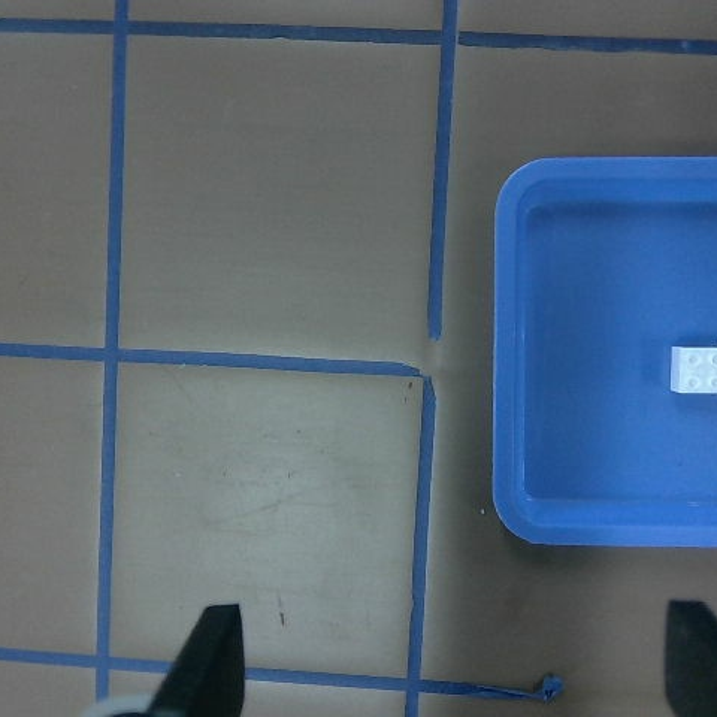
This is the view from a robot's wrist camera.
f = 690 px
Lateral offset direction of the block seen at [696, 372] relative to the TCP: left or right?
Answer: Right for the block seen at [696, 372].
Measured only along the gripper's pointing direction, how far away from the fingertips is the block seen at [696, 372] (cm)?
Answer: Roughly 32.7cm.
